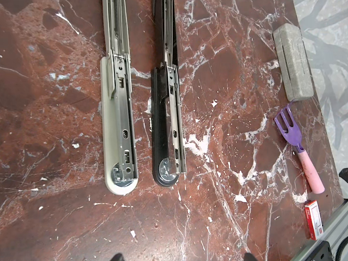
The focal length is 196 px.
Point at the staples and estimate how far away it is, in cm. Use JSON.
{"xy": [313, 222], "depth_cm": 43.0}
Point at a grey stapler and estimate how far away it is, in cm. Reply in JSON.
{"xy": [117, 100], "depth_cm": 21.6}
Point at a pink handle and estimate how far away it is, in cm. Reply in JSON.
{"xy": [310, 172], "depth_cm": 44.4}
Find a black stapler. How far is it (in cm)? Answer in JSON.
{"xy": [167, 100], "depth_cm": 25.1}
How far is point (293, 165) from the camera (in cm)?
44.2
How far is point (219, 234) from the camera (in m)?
0.300
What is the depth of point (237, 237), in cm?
32.1
